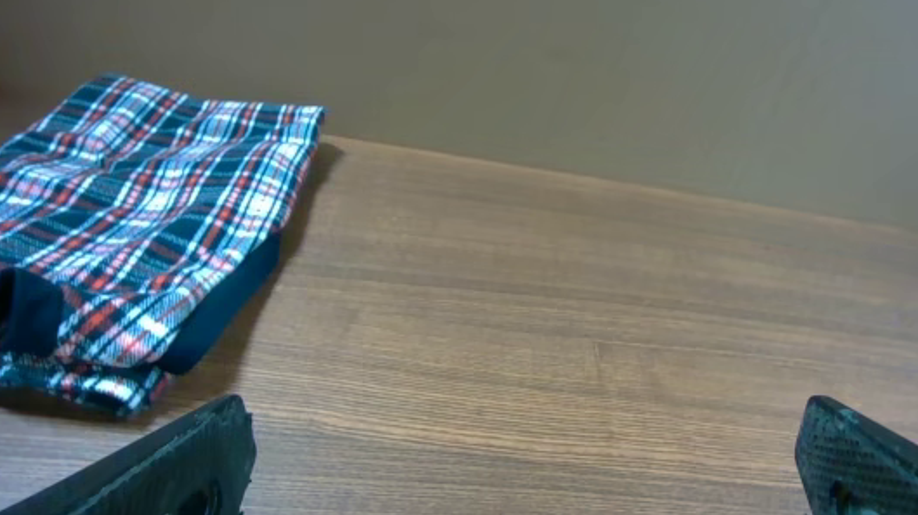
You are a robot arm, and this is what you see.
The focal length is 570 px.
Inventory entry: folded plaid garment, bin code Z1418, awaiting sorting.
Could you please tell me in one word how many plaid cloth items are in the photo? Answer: One
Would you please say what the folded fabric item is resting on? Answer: The folded fabric item is resting on a wooden surface.
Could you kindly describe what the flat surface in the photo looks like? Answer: It is a brown surface with a visible wood grain.
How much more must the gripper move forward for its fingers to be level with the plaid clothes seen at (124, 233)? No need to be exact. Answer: About 0.25 m, forward only.
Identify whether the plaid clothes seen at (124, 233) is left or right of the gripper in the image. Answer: Left!
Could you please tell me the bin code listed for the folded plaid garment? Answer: The bin code listed for the folded plaid garment is Z1418.
